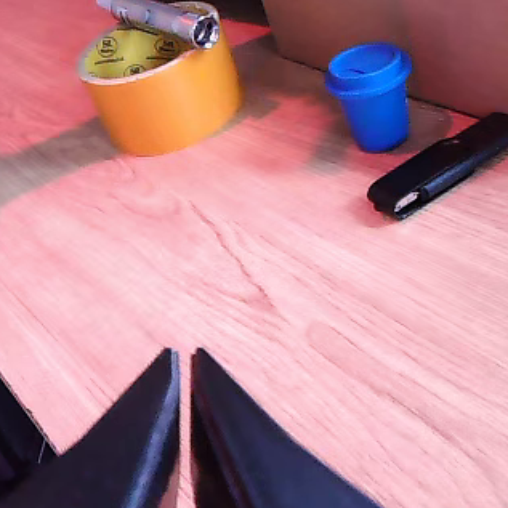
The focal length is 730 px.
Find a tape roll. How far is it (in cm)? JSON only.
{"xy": [164, 95], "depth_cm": 38.4}
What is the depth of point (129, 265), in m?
0.346
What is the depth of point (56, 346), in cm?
32.2
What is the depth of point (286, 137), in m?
0.379
